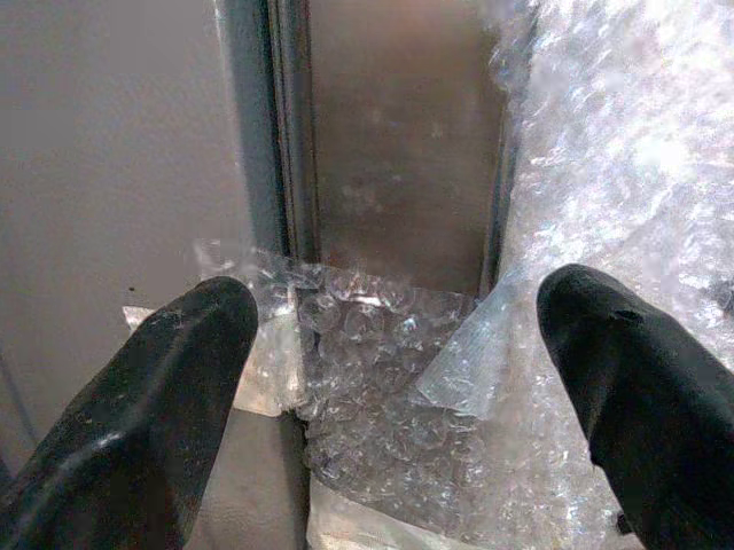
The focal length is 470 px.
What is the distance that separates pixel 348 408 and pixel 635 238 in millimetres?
104

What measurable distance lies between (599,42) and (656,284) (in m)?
0.060

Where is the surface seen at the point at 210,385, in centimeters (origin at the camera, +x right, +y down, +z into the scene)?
(-2.6, 1.8, 7.7)

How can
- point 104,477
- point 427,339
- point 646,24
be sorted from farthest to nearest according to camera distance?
point 427,339 > point 646,24 > point 104,477

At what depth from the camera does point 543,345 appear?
0.128 meters

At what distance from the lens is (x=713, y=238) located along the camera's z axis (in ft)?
0.368

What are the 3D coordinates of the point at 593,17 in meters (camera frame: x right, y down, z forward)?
(0.048, -0.055, 0.099)

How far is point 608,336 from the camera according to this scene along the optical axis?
75 millimetres

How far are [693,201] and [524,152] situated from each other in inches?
1.62

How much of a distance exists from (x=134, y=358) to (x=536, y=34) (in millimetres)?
100

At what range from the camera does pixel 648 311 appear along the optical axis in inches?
2.86

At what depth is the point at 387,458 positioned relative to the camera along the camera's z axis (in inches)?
6.50

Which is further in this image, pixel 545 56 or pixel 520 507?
pixel 520 507

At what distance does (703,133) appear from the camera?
104 mm

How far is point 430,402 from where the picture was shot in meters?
0.151

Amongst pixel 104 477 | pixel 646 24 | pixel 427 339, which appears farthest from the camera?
pixel 427 339

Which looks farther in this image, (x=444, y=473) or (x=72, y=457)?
(x=444, y=473)

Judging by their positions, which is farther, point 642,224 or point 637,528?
point 642,224

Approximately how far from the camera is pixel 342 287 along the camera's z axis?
0.487ft

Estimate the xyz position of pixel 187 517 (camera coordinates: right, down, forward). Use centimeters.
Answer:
(-2.7, 3.6, 7.0)

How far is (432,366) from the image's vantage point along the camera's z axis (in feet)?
0.475

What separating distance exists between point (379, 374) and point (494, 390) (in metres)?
0.038
